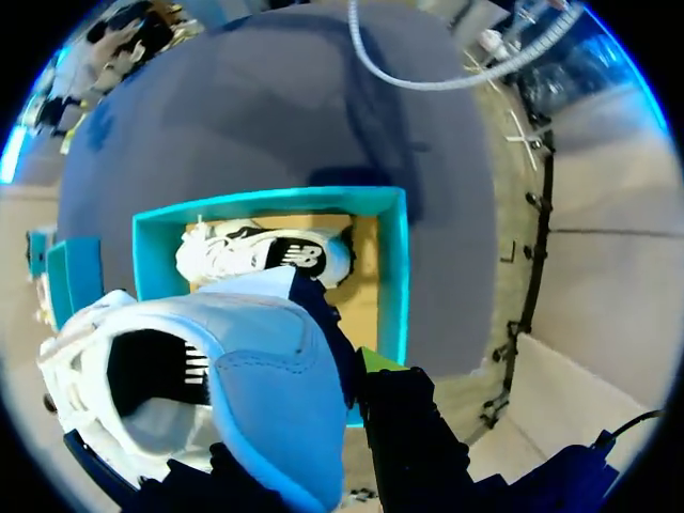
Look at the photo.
Question: Less than 200 millimetres from the camera: is that where the spot at [300, 176] is? Reply YES or NO.
Answer: NO.

Question: the spot at [227, 192] further than 200 millimetres from cam
Reply YES or NO.
Answer: YES.

Question: From the camera, how far is the spot at [285, 80] in millimeters?
Answer: 335

Question: Which is farther from the spot the photo was taken from, the spot at [352, 233] or the spot at [525, 273]?
Answer: spot at [525, 273]

Question: Under 3000 millimetres from the camera, the spot at [529, 298]? Reply YES or NO.
Answer: YES.

Question: Depth reading at the spot at [224, 238] in millimeters?
Answer: 277

Question: What's the 3D distance the spot at [352, 233] to the spot at [300, 176] in millimeters?
Answer: 128

